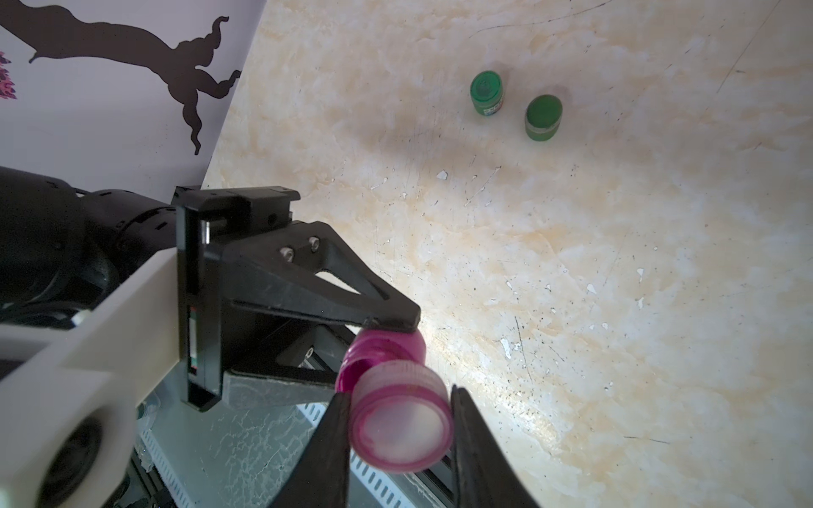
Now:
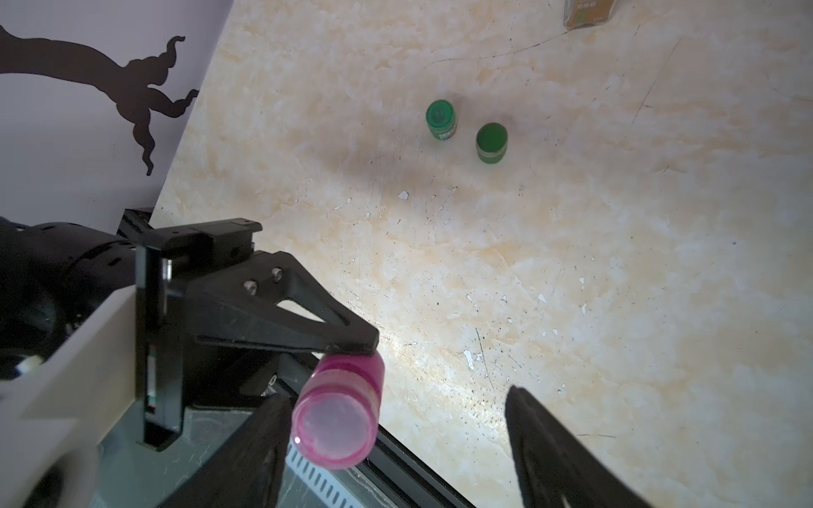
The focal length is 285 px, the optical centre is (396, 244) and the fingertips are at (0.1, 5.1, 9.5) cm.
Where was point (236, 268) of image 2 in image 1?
[272, 234]
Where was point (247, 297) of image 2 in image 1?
[283, 264]
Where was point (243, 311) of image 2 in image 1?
[279, 278]
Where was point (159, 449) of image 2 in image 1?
[202, 410]
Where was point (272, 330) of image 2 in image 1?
[308, 299]
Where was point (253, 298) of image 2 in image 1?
[290, 265]
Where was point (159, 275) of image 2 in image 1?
[198, 237]
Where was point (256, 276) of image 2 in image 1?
[293, 243]
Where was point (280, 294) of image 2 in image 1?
[317, 264]
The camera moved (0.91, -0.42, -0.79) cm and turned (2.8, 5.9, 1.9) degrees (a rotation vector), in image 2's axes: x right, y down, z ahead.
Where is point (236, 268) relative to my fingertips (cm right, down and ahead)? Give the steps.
In image 1: (272, 234)
Lens distortion: small, but non-square pixels can throw off triangulation
Depth by eye ≈ 13.7 cm
Right of the camera = (x - centre x) × depth / focal length = (236 - 396) × 13.7 / 285 = -7.7 cm
Down from the camera = (y - centre y) × depth / focal length = (268 - 244) × 13.7 / 285 = 1.2 cm
From the fingertips = (right, down, depth) - fingertips = (-7.7, 1.2, 13.7) - (0.1, 5.1, 9.5) = (-7.8, -3.9, 4.2) cm
Would closing now pinch that exact spot? no
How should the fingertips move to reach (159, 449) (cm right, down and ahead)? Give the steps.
In image 1: (202, 410)
Lens distortion: small
Without the rotation = (202, 410) rotated by (-2.8, -5.9, -1.9) degrees = (155, 452)
Shift in x = 155 - 159 = -4 px, too small to triangulate
Depth by eye ≈ 13.5 cm
Right of the camera ≈ -11.2 cm
Down from the camera ≈ 9.1 cm
From the fingertips = (right, down, depth) - fingertips = (-11.2, 9.1, 13.5) - (0.1, 5.1, 9.5) = (-11.3, 4.0, 4.0) cm
Would closing now pinch that exact spot? no
